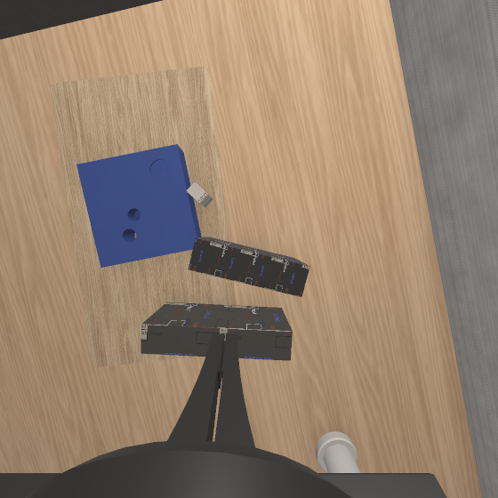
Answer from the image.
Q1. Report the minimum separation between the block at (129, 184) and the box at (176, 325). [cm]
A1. 10.4

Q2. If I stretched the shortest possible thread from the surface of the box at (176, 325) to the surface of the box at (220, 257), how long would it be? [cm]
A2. 6.0

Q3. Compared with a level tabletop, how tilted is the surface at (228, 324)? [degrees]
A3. 89

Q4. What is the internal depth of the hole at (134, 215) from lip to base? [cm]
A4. 2.9

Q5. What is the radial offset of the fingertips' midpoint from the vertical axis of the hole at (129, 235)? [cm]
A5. 22.6

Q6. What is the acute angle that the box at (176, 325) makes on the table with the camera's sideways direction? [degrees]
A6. 3

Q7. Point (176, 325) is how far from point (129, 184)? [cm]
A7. 28.4

